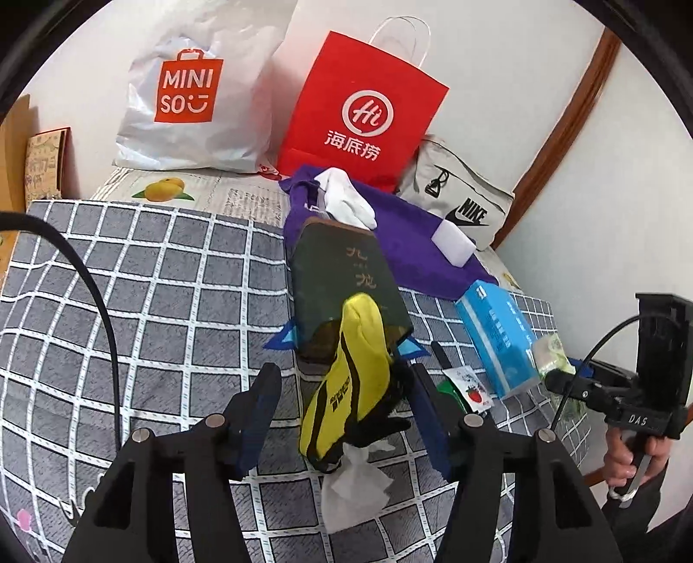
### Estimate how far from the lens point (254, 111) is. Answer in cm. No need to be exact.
The camera is 28 cm from point (254, 111).

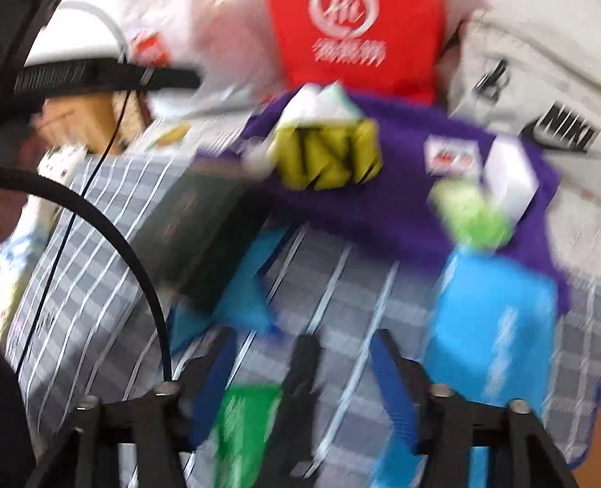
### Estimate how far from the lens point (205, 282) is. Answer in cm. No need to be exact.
The camera is 21 cm from point (205, 282).

